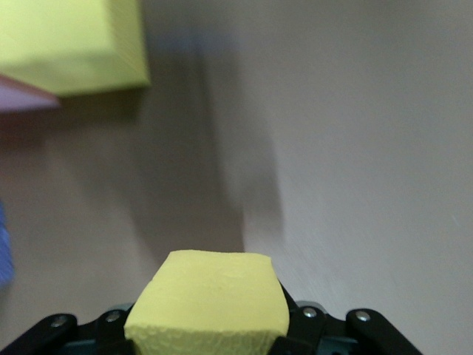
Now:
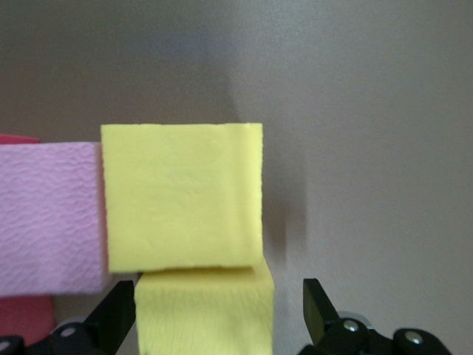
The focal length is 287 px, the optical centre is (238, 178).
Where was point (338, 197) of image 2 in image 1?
[228, 39]
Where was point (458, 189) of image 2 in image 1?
[344, 20]
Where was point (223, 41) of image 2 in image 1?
out of view
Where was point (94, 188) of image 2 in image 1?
out of view
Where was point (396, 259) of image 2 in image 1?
[292, 94]
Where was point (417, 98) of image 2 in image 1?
out of view
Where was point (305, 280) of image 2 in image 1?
on the gripper
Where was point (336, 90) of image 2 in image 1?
out of view
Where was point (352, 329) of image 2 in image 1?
on the gripper
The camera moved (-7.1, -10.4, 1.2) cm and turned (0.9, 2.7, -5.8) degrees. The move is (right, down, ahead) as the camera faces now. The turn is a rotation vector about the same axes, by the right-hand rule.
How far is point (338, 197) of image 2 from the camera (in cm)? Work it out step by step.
Match in image 1: (228, 39)
Lens distortion: small
Corrected for the turn = (228, 39) rotated by (-0.9, -2.7, 5.8) degrees = (228, 43)
Shift in y = 43 − 197 = -154 px
Pixels from centre = 43 − 178 = -135 px
Depth = (focal length × move down − pixels from centre × move ahead) ÷ shift = (287 × (-10.4) − (-135) × 1.2) ÷ (-154) = (-2984.8 − (-162)) ÷ (-154) = -2822.8 ÷ (-154) = 18.3 cm
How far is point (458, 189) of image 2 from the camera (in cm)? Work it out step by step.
Match in image 1: (344, 20)
Lens distortion: small
Corrected for the turn = (344, 20) rotated by (-0.9, -2.7, 5.8) degrees = (343, 39)
Shift in y = 39 − 189 = -150 px
Pixels from centre = 39 − 178 = -139 px
Depth = (focal length × move down − pixels from centre × move ahead) ÷ shift = (287 × (-10.4) − (-139) × 1.2) ÷ (-150) = (-2984.8 − (-166.8)) ÷ (-150) = -2818 ÷ (-150) = 18.8 cm
